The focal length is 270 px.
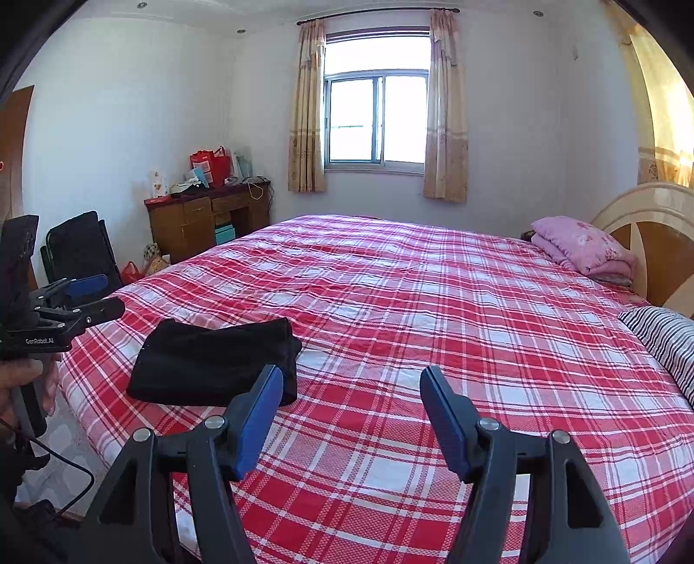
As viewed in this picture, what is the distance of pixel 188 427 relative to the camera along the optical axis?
0.912 feet

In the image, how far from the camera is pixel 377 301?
59.5cm

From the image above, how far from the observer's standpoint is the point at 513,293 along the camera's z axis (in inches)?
25.40

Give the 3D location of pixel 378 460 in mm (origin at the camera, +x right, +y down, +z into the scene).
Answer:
(33, 180, 258)

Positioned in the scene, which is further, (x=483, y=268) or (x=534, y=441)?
(x=483, y=268)

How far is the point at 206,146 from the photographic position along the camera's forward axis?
2121 mm

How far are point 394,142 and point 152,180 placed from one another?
213.7 cm

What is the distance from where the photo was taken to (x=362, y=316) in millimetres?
540

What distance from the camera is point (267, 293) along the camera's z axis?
24.60 inches

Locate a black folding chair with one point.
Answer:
[80,249]

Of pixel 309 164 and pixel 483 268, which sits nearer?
pixel 483 268

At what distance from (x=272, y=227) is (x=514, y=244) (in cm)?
122.6

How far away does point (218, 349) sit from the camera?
37.1 cm

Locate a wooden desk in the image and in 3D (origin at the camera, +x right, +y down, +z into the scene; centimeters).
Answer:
(203,221), at (-115.2, -61.1, 181.9)

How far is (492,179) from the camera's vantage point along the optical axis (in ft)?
5.936

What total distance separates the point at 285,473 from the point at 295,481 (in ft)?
0.048

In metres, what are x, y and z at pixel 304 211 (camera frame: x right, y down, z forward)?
(-0.446, -0.871, 2.525)

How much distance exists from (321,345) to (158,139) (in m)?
2.500

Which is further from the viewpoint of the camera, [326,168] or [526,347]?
[326,168]
